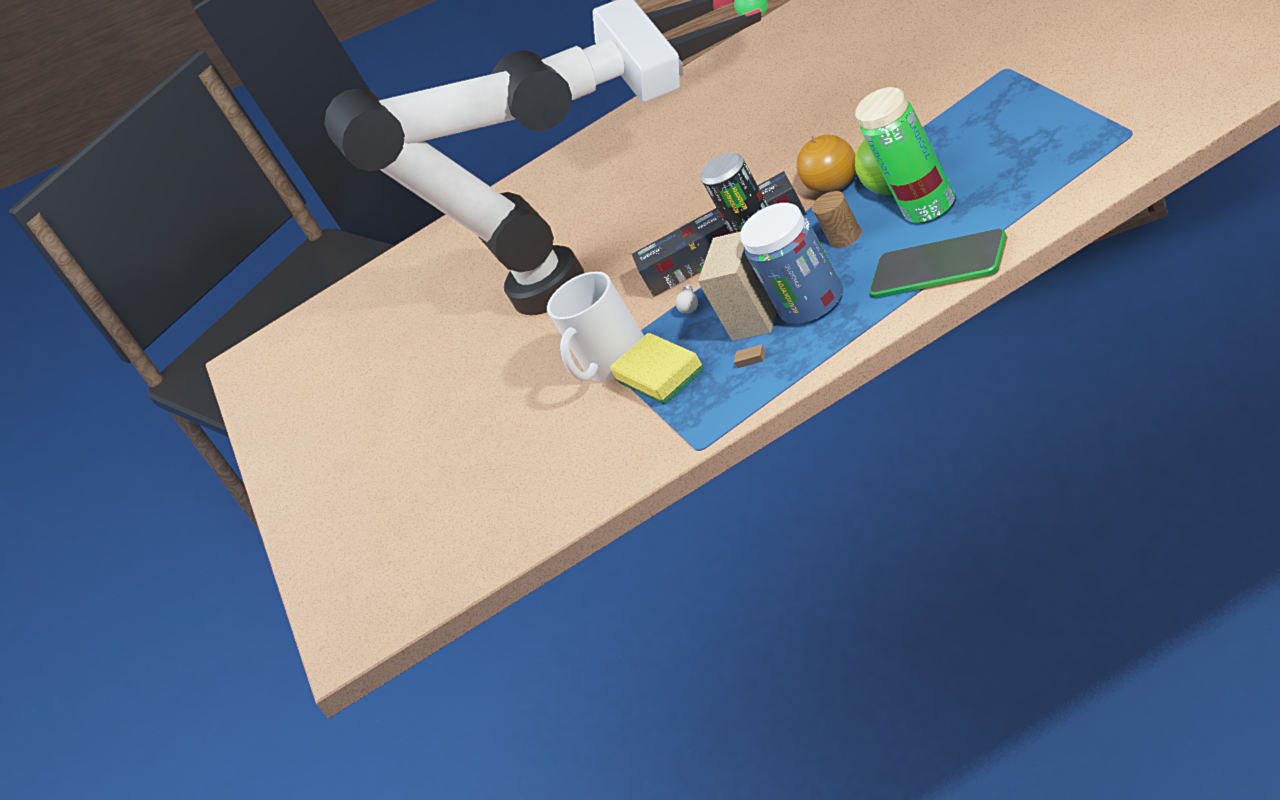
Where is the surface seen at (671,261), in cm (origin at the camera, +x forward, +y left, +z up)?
(284.2, -3.6, 16.0)

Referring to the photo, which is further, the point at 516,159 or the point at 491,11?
the point at 491,11

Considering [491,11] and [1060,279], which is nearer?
[1060,279]

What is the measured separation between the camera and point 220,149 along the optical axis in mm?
4106

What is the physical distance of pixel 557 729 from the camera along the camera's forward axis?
3706 mm

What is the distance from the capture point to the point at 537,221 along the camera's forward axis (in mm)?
2897

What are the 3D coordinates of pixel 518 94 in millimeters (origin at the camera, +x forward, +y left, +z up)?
(2799, 138, 347)

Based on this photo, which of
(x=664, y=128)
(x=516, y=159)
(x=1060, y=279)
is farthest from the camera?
(x=516, y=159)

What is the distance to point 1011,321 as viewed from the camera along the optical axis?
3.947 m

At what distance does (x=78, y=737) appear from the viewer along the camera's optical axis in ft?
14.059

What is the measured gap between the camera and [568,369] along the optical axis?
8.947 ft

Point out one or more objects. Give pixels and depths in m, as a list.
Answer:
- bulb (687, 300): 2.784 m
- jar (905, 155): 2.659 m

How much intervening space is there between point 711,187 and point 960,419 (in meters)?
1.192

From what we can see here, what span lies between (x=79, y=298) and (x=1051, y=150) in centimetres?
188.2

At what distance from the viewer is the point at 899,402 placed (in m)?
3.922

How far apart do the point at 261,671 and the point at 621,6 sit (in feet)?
5.589

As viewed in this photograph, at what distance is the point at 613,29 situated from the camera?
286.4 centimetres

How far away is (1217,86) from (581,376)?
76.1 cm
